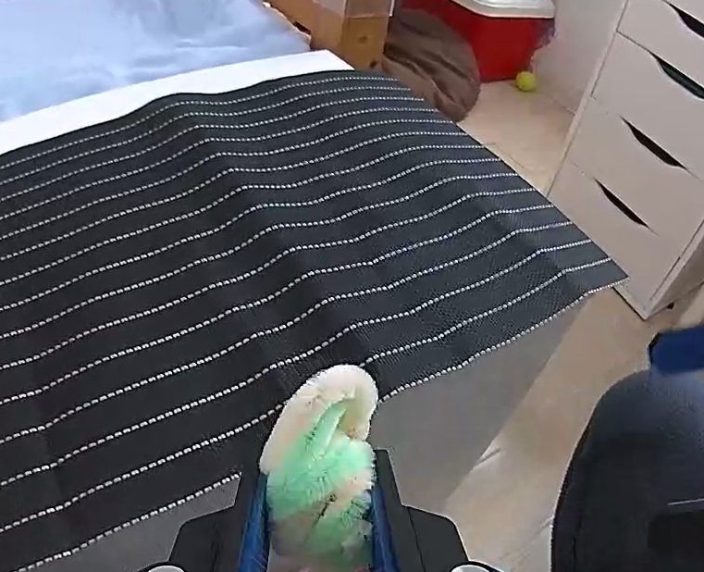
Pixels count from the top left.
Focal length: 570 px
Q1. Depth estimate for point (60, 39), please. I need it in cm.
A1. 66.3

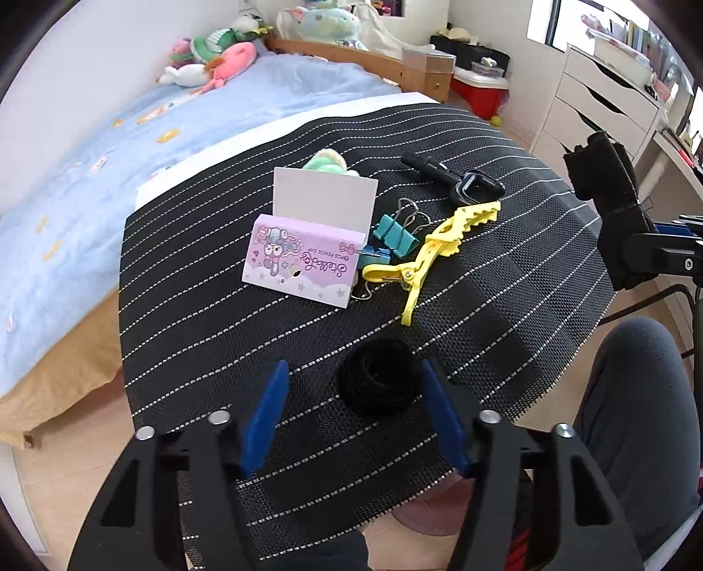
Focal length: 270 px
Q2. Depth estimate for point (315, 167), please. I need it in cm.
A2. 15.3

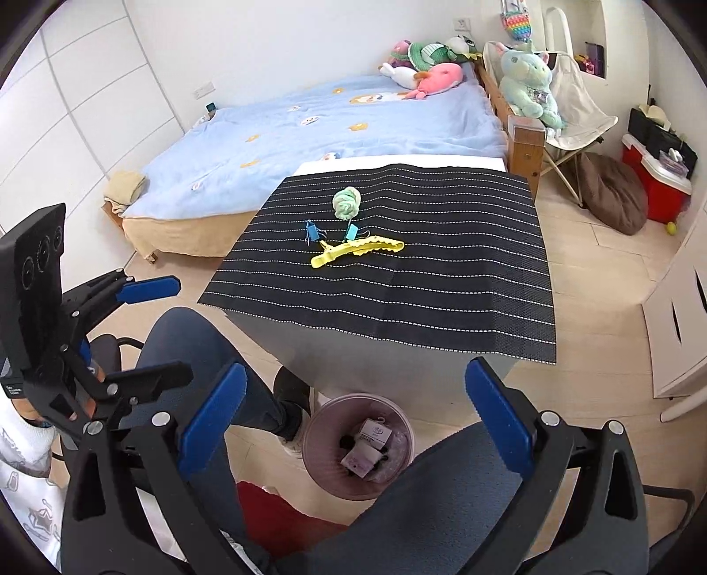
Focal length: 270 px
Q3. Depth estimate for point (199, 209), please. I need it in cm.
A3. 78.0

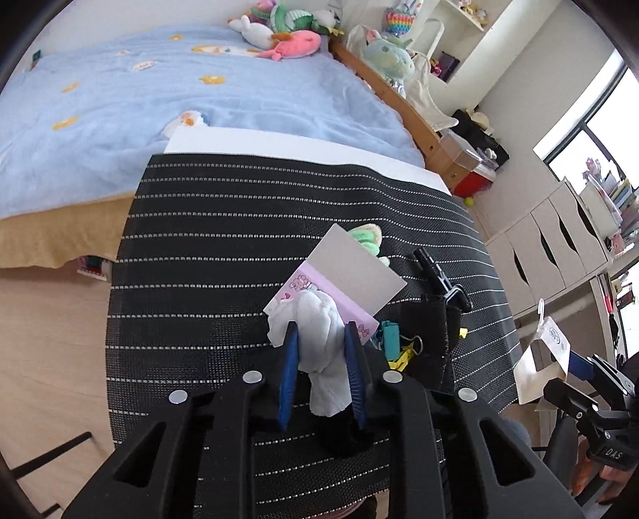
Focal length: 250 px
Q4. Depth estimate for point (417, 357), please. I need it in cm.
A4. 14.5

